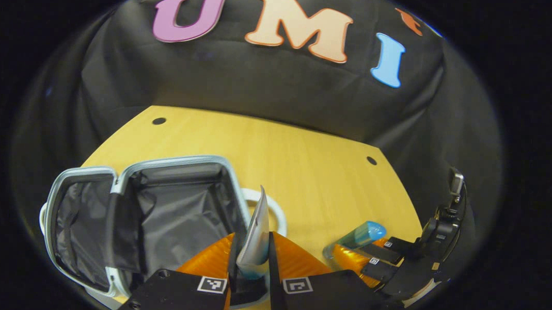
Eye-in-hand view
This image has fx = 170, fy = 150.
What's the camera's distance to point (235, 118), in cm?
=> ~58.1 cm
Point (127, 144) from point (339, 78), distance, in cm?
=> ~73.4 cm
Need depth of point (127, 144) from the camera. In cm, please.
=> ~34.7 cm
